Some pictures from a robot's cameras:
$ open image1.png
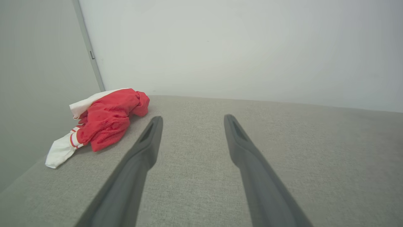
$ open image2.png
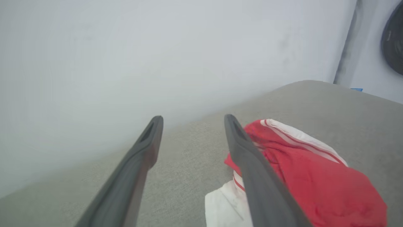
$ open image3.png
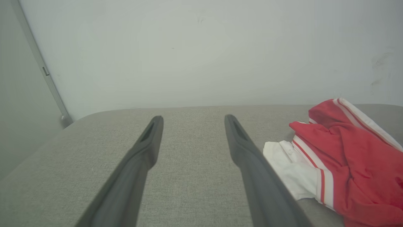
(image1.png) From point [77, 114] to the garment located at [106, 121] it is 12 centimeters.
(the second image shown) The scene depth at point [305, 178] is 19 centimeters.
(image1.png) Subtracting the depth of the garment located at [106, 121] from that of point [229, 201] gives -8 centimeters.
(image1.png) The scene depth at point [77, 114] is 35 centimeters.
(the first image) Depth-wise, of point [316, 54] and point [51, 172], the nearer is point [51, 172].
